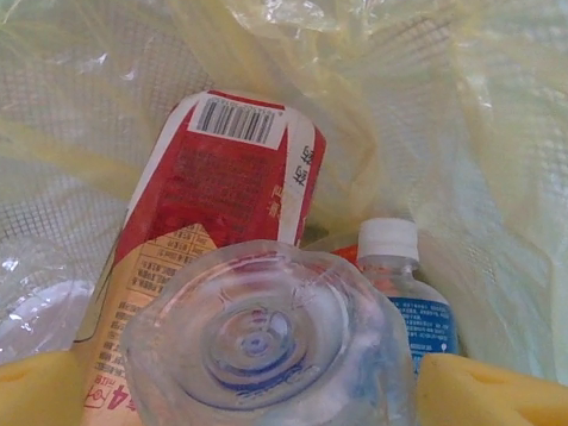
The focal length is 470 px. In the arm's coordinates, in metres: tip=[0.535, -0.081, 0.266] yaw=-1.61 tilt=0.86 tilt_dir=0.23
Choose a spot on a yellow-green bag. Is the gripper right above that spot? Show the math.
Yellow-green bag: at (42, 94)
Where the gripper would land: (255, 375)
Error right in the picture ≈ -0.079 m
Error up in the picture ≈ 0.091 m
Picture right, in the arm's axes = (cos(yaw), sin(yaw)) = (cos(-1.61), sin(-1.61)) = (-0.039, -0.999)
Picture up, in the arm's axes = (-sin(yaw), cos(yaw)) = (0.999, -0.039)
Move = error right × picture right + error up × picture up = -0.079 × (-0.039, -0.999) + 0.091 × (0.999, -0.039) = (0.094, 0.075) m
New position = tip + move = (0.535, -0.081) + (0.094, 0.075) = (0.629, -0.006) m
Length of the move = √(0.094² + 0.075²) = 0.120 m
Lined up (within 0.02 m)? 0.120 ≥ 0.02, so no
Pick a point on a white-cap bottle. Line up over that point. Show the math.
White-cap bottle: at (400, 274)
Where the gripper would land: (255, 375)
Error right in the picture ≈ 0.033 m
Error up in the picture ≈ 0.049 m
Picture right, in the arm's axes = (cos(yaw), sin(yaw)) = (cos(-1.61), sin(-1.61)) = (-0.039, -0.999)
Picture up, in the arm's axes = (-sin(yaw), cos(yaw)) = (0.999, -0.039)
Move = error right × picture right + error up × picture up = 0.033 × (-0.039, -0.999) + 0.049 × (0.999, -0.039) = (0.048, -0.035) m
New position = tip + move = (0.535, -0.081) + (0.048, -0.035) = (0.583, -0.116) m
Length of the move = √(0.048² + (-0.035)²) = 0.059 m
Lined up to begin with (within 0.02 m)? 0.059 ≥ 0.02, so no
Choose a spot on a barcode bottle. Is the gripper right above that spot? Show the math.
Barcode bottle: at (222, 189)
Where the gripper would land: (255, 375)
Error right in the picture ≈ -0.023 m
Error up in the picture ≈ 0.060 m
Picture right, in the arm's axes = (cos(yaw), sin(yaw)) = (cos(-1.61), sin(-1.61)) = (-0.039, -0.999)
Picture up, in the arm's axes = (-sin(yaw), cos(yaw)) = (0.999, -0.039)
Move = error right × picture right + error up × picture up = -0.023 × (-0.039, -0.999) + 0.060 × (0.999, -0.039) = (0.061, 0.021) m
New position = tip + move = (0.535, -0.081) + (0.061, 0.021) = (0.596, -0.060) m
Length of the move = √(0.061² + 0.021²) = 0.065 m
Lined up (within 0.02 m)? 0.065 ≥ 0.02, so no
